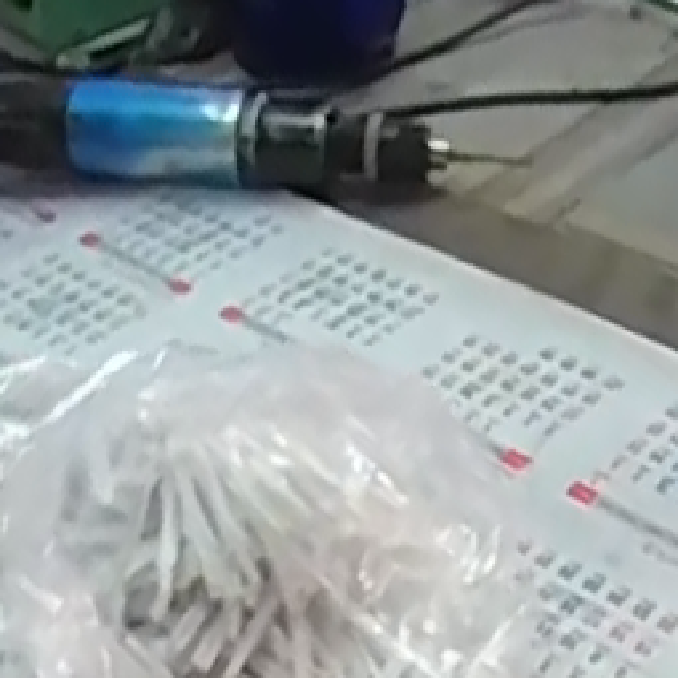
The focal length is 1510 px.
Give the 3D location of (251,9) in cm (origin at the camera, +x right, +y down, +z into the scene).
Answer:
(-4.1, -15.5, 73.1)

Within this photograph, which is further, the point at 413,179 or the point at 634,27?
the point at 634,27

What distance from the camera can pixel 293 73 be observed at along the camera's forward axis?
736mm

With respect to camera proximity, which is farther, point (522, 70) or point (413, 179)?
point (522, 70)

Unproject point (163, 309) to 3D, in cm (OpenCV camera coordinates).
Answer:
(-6.6, -1.1, 58.0)

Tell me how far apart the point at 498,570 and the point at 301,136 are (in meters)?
0.28

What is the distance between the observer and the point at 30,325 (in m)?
0.58

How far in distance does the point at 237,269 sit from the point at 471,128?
144 millimetres

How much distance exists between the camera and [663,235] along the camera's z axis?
59.8cm

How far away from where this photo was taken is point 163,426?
16.34 inches

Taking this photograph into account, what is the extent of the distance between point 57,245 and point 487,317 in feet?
0.61

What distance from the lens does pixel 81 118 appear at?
2.070 ft

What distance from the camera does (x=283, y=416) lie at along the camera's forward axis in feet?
1.35

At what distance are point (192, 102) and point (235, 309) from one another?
0.338 feet

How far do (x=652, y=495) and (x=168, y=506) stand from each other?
0.15 meters

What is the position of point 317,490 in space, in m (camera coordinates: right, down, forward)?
(-0.006, 0.042, 0.421)

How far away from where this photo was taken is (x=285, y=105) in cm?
63.0

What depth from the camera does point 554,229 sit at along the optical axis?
0.61 metres

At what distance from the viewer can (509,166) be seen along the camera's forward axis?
0.63 m

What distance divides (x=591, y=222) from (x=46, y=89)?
24.6cm
